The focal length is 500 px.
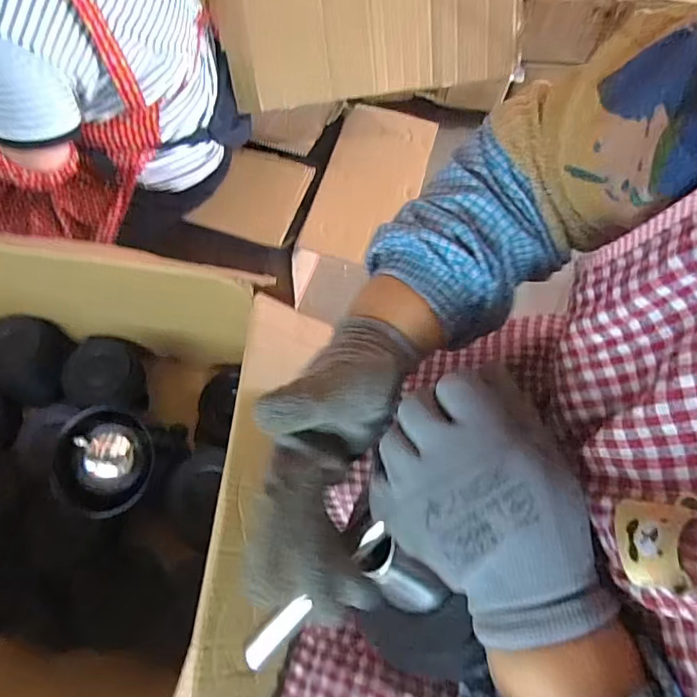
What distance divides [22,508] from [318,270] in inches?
29.69

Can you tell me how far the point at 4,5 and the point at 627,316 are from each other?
74.2 centimetres

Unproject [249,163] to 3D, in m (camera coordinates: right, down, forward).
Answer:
(-0.218, -0.410, 1.047)

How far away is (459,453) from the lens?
24.7 cm

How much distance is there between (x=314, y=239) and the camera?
3.354 feet

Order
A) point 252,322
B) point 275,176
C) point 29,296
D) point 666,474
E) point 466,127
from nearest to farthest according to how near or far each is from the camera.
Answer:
1. point 666,474
2. point 252,322
3. point 29,296
4. point 275,176
5. point 466,127

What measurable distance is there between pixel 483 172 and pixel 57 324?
0.806 meters

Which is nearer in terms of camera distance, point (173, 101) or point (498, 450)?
point (498, 450)

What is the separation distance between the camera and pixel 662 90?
23.5cm

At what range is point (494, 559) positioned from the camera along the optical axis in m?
0.246

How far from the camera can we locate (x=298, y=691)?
1.151 feet

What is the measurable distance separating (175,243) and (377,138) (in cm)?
51.5

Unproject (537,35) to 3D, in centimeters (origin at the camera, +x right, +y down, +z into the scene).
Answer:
(47.9, -80.0, 122.6)

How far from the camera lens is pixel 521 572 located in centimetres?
24.3

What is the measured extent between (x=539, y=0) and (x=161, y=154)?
97.8 cm

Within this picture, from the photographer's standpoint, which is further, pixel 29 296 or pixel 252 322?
pixel 29 296

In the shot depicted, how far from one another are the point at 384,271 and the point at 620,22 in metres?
1.381

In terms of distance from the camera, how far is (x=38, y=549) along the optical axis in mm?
797

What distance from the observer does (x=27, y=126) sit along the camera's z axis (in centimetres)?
65.7

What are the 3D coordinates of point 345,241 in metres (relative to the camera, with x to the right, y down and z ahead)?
(-0.008, -0.227, 1.026)

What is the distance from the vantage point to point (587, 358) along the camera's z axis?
28.2cm

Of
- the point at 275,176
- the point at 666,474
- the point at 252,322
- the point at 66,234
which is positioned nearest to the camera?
the point at 666,474

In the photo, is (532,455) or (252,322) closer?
(532,455)
